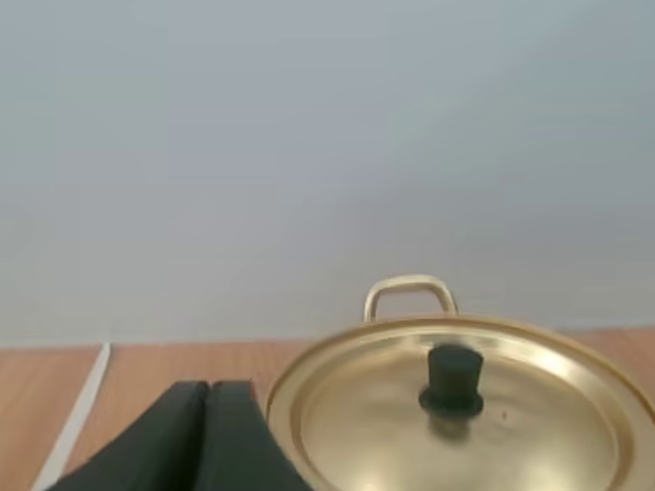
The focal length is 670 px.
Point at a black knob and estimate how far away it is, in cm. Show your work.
Position in the image: (450, 376)
Edges: (451, 415), (453, 343)
Span in the image = √((453 - 451)² + (415 - 343)²) = 72 px
Physical span ≈ 3.1 cm
Depth = focal length · physical span / span in the image = 670 · 3.1 / 72 = 28.8 cm
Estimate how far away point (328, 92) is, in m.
0.443
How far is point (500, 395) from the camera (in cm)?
30.6
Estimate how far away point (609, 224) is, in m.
0.480
